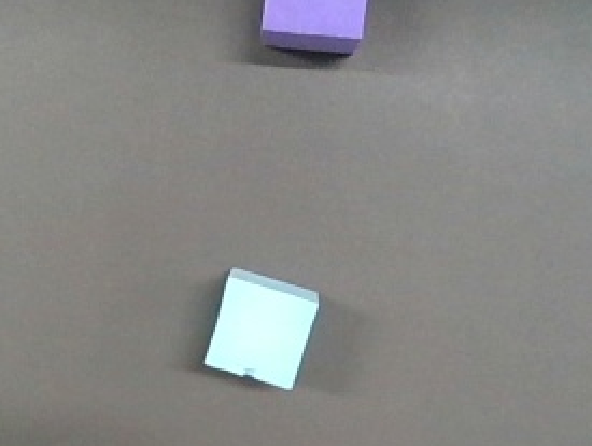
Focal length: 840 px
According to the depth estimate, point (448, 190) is 23.3in from the camera.
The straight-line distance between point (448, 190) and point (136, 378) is 10.1in.
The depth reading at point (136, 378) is 23.4in.
